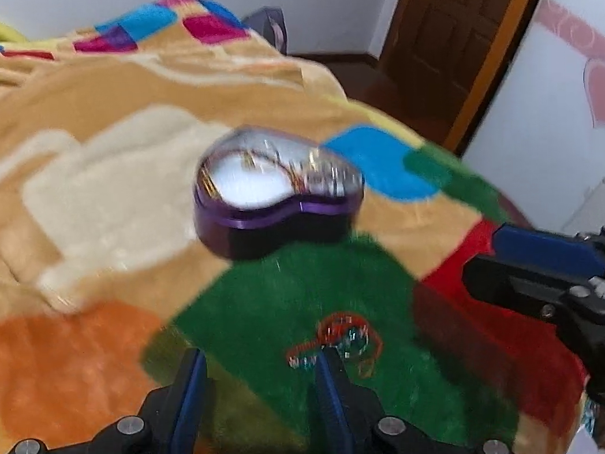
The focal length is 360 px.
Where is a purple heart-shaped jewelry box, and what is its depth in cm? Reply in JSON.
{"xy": [276, 172], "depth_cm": 22.4}
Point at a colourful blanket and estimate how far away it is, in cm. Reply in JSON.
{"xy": [32, 279], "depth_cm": 17.1}
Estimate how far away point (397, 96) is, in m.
1.72
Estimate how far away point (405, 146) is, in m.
0.30
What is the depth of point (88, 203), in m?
0.21
